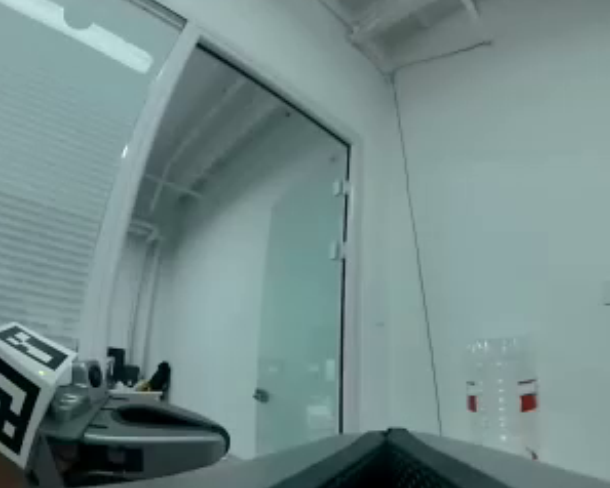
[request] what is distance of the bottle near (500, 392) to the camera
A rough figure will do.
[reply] ~0.8 m
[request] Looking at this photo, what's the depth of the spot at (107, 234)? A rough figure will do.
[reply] ~0.8 m
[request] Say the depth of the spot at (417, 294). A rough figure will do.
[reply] ~1.4 m
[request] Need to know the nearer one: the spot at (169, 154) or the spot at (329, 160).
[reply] The spot at (329, 160)
